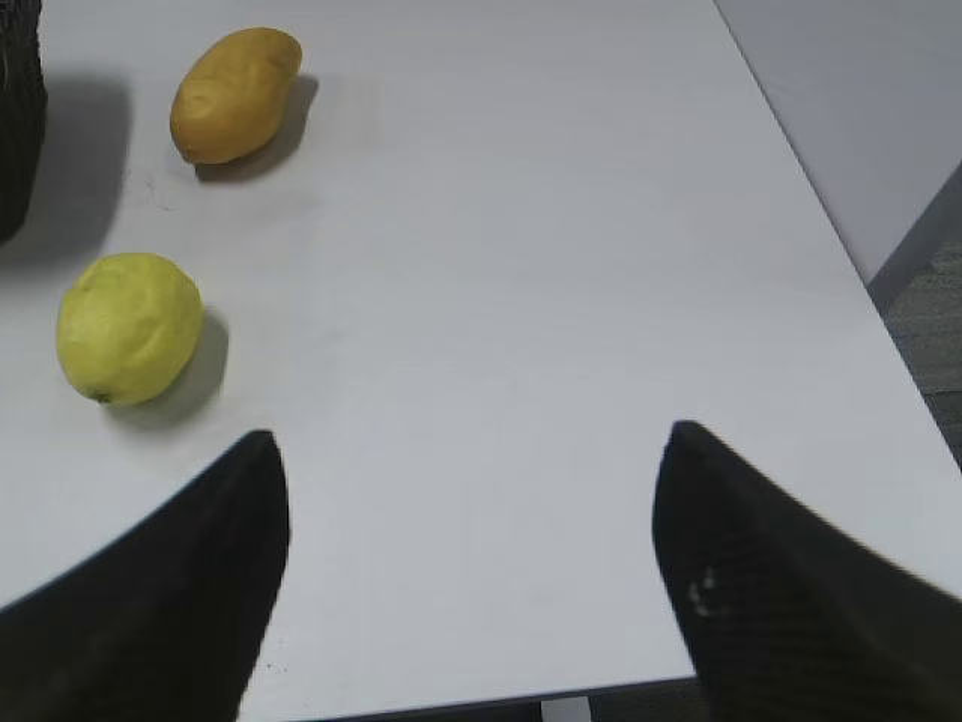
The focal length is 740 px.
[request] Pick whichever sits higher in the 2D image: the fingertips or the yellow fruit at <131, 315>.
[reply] the yellow fruit at <131, 315>
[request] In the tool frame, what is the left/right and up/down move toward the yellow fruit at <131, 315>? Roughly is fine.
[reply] 15 cm left, 6 cm down
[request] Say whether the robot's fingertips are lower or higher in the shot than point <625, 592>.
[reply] higher
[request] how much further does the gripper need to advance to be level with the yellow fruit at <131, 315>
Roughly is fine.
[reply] 21 cm
